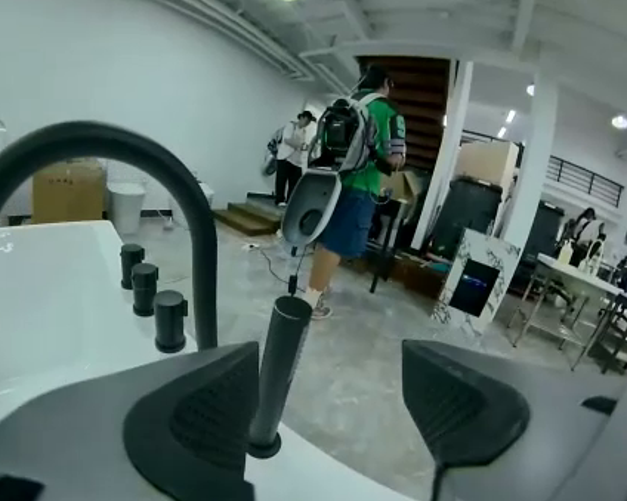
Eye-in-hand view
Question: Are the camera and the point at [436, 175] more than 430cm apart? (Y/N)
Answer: N

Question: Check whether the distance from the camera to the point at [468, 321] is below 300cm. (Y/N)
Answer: Y

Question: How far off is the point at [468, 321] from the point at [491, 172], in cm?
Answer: 260cm

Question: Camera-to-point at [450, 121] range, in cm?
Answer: 196cm

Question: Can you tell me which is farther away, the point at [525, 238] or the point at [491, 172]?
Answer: the point at [491, 172]

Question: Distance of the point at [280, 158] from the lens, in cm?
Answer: 339cm

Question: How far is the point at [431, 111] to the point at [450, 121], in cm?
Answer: 99cm

